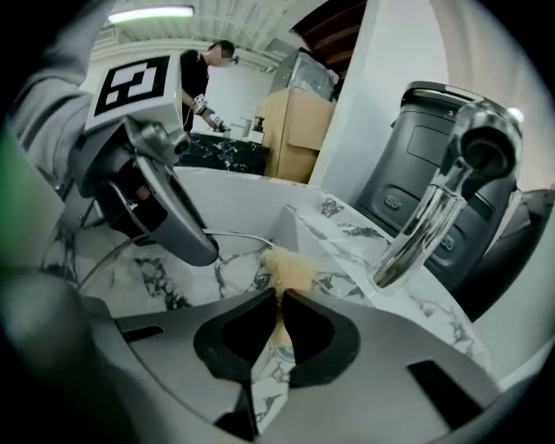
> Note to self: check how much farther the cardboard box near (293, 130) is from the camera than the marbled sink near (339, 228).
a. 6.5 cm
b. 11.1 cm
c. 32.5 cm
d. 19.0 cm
c
